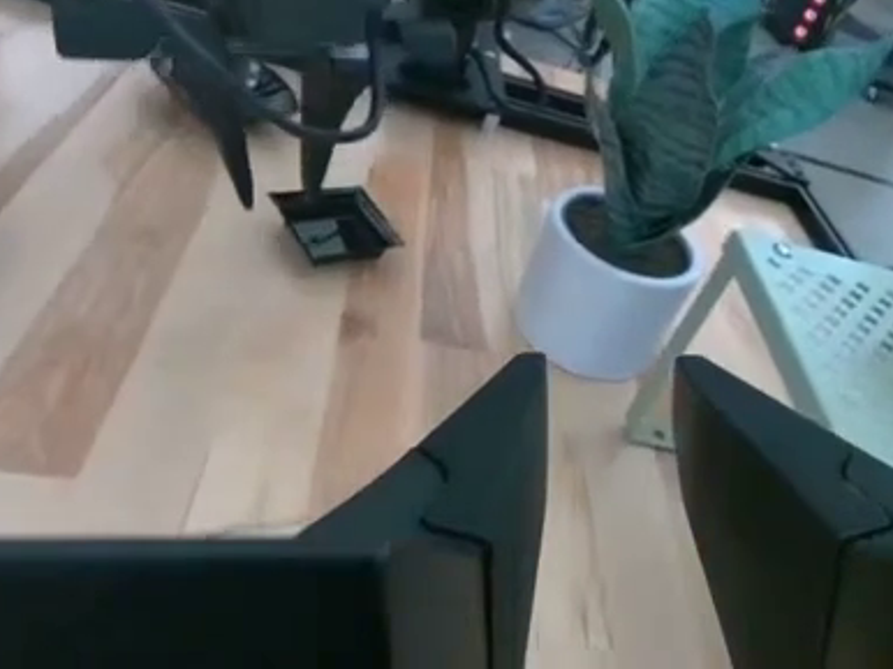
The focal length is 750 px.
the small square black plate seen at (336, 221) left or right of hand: left
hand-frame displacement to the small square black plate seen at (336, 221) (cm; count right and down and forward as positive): -13.6, 8.2, 34.1
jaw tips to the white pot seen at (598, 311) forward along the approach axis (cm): 28.0
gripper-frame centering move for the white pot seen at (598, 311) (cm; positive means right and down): 2.0, 11.4
